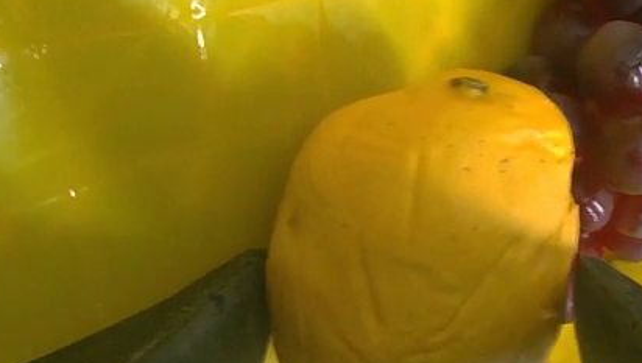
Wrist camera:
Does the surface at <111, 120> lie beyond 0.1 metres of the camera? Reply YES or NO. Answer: YES.
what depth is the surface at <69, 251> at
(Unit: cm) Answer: 13.0 centimetres from the camera.
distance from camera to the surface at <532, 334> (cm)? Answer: It's 12.3 centimetres away.
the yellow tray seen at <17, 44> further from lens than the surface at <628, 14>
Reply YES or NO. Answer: NO.
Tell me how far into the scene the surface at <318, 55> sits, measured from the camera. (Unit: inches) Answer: I'd say 5.8 inches.
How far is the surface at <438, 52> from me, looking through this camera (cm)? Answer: 16.6 centimetres, roughly.
